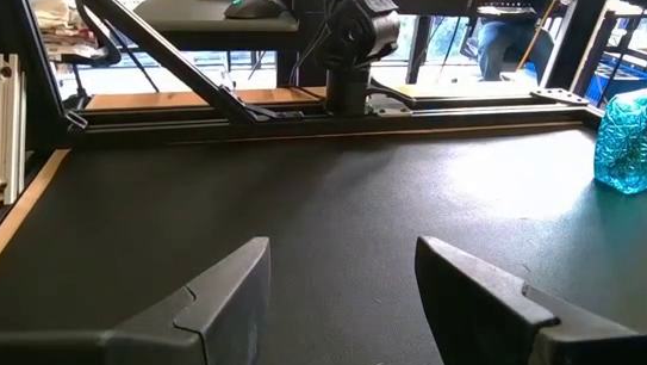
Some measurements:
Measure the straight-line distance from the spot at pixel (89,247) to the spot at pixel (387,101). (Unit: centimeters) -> 41.1cm
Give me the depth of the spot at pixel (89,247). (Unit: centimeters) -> 30.4cm
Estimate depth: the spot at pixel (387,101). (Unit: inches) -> 21.8in
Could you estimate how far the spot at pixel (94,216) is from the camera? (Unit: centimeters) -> 33.6cm
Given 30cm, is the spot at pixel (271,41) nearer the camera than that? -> No
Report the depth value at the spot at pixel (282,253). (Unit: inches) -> 12.3in
